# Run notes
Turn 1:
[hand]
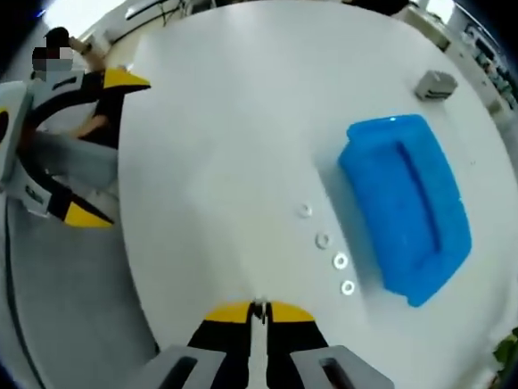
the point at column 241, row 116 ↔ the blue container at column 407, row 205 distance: 22 cm
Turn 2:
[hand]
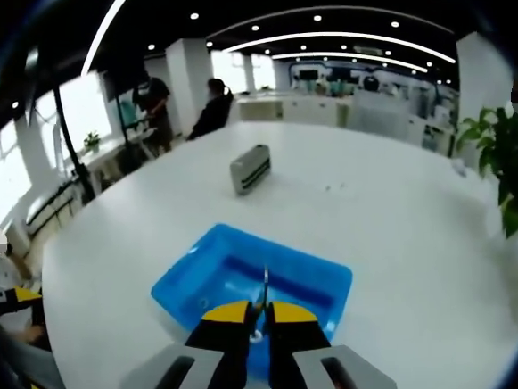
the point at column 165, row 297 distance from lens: 16 cm
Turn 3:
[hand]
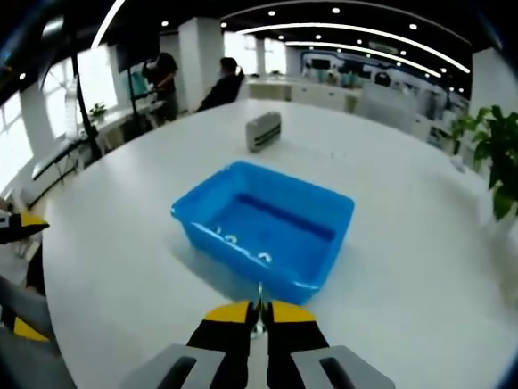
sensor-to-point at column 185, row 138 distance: 52 cm
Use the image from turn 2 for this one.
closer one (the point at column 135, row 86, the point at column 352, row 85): the point at column 135, row 86
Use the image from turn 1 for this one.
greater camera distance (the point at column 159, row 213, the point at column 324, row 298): the point at column 159, row 213
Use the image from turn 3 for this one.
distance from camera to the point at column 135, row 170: 39 cm
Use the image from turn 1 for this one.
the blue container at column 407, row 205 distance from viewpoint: 17 cm
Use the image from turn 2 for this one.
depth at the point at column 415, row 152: 53 cm
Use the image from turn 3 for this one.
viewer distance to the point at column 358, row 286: 16 cm
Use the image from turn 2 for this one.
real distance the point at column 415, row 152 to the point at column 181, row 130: 429 cm
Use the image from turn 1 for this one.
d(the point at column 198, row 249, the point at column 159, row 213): 6 cm
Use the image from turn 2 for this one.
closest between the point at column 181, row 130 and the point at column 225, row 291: the point at column 225, row 291
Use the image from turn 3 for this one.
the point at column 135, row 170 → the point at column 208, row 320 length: 44 cm
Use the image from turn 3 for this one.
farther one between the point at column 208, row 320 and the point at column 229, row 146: the point at column 229, row 146
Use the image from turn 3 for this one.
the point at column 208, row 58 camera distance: 302 cm
